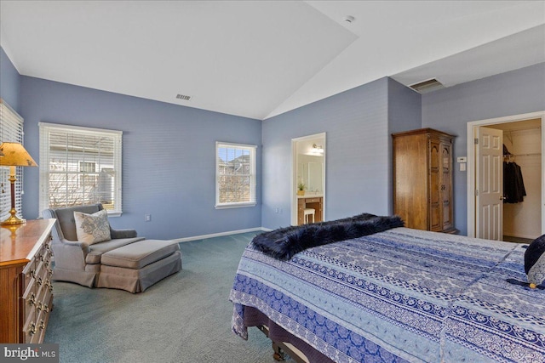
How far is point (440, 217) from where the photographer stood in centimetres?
385

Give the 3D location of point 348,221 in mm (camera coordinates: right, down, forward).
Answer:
(684, 359, 2350)

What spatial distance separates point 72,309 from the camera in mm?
2537

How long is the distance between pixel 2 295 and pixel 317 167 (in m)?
6.25

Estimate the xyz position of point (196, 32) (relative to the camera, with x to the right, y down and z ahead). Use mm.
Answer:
(-994, -1943, 3412)

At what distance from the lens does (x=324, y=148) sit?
16.2 feet

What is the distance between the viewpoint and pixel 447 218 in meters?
4.02

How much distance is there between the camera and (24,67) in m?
3.66

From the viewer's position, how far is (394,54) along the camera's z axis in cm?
356

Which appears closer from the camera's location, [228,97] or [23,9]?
[23,9]

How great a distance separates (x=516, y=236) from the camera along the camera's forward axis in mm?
5402

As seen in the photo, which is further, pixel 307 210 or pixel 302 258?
pixel 307 210

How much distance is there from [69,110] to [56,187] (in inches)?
48.8

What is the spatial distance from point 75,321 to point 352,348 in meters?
2.47

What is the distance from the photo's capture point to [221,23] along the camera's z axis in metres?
3.30

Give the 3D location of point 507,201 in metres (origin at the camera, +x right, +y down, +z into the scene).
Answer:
(4.68, 0.41, 5.20)

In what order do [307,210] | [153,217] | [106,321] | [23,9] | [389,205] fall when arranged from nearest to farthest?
[106,321] → [23,9] → [389,205] → [153,217] → [307,210]

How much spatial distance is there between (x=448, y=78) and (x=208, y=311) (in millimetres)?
4474

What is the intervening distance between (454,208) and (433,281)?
12.2ft

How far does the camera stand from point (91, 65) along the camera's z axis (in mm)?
3777

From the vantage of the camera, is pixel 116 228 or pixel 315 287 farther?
pixel 116 228

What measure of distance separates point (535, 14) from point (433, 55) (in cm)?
96

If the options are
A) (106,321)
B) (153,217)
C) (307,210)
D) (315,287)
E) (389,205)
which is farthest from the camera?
(307,210)
